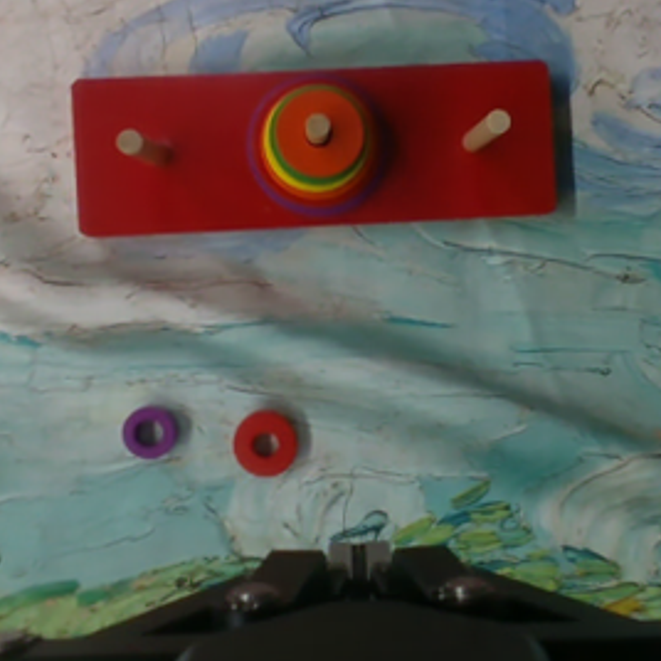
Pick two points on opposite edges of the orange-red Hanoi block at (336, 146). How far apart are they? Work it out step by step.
Physical size ≈ 17.7 cm
Opposite edges: (78, 159), (551, 136)
Size in the image = √((551 − 78)² + (159 − 136)²) = 474 px
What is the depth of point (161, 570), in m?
0.421
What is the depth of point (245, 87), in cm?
41.7
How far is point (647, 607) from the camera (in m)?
0.429
